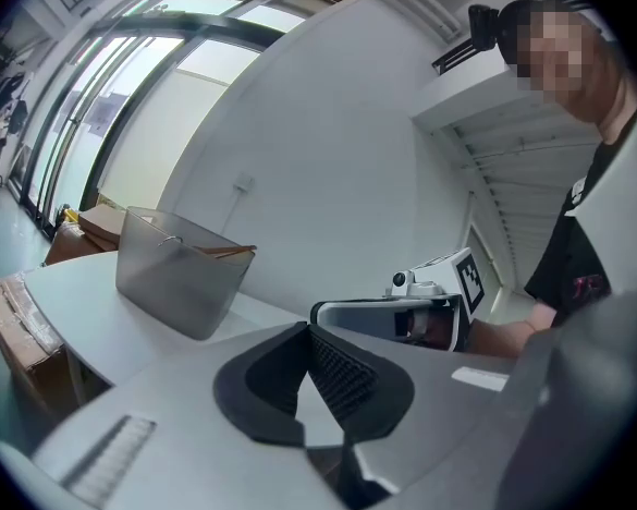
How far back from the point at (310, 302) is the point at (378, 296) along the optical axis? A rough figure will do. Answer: Around 16cm deeper.
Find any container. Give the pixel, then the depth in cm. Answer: (176, 272), 30cm
